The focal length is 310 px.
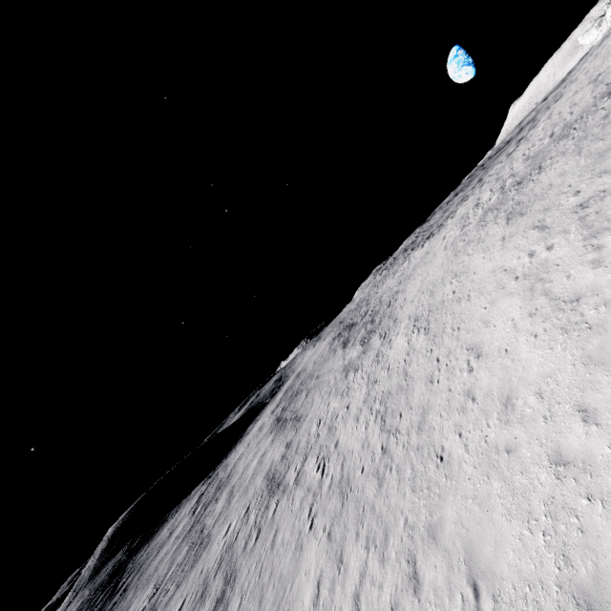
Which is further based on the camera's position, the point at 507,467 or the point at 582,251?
the point at 582,251

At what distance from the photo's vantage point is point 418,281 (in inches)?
1070

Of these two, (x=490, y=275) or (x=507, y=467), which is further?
(x=490, y=275)

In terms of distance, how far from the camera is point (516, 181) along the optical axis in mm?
18328

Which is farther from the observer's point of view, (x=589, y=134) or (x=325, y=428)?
(x=325, y=428)

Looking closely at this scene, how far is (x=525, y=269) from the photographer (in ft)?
36.4

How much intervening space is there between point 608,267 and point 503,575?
288 inches

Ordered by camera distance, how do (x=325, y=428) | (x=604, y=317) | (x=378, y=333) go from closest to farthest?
(x=604, y=317) < (x=325, y=428) < (x=378, y=333)

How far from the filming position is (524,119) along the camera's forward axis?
79875 millimetres

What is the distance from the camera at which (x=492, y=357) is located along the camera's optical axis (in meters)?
10.1

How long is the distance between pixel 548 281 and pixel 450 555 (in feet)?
26.8

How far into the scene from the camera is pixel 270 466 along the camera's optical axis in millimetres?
29781

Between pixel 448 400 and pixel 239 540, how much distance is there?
71.1 feet

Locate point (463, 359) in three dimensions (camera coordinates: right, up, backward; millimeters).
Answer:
(6065, -2070, -11727)

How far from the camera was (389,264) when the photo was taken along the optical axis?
2987 inches

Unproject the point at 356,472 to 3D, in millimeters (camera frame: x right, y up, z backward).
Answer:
(2448, -7984, -14641)

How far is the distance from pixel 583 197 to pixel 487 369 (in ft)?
21.6

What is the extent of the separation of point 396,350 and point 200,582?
79.1ft

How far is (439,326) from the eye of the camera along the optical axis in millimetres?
15836

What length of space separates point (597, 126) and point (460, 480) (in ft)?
47.3

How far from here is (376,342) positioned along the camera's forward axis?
2633 cm

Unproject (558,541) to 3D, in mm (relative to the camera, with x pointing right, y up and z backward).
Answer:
(4489, -4184, -5410)

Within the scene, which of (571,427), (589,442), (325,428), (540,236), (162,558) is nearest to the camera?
(589,442)
